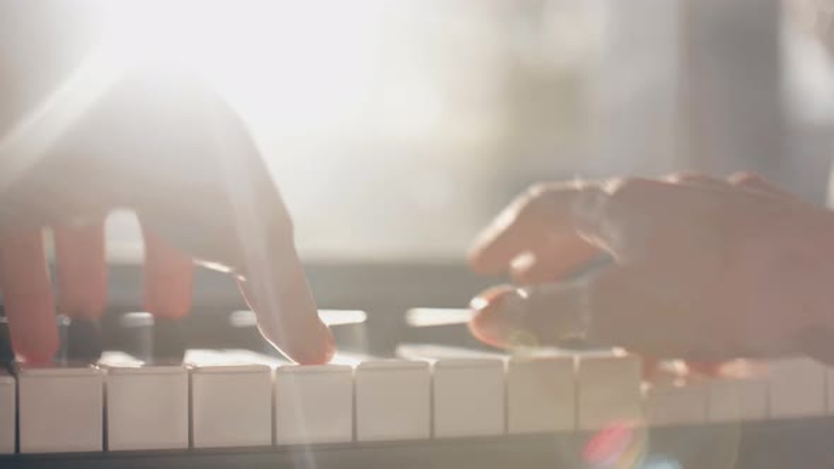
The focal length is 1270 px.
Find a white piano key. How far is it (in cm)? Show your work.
Location: (147, 407)
Opposite edges: (144, 448), (150, 366)
Apparent span = √((150 - 144)² + (448 - 366)²) = 82 px
Actual span ≈ 2.1 cm
Depth = focal length × actual span / apparent span = 1270 × 2.1 / 82 = 32.5 cm
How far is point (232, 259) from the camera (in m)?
0.368
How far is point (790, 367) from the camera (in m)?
0.381
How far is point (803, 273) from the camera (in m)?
0.387
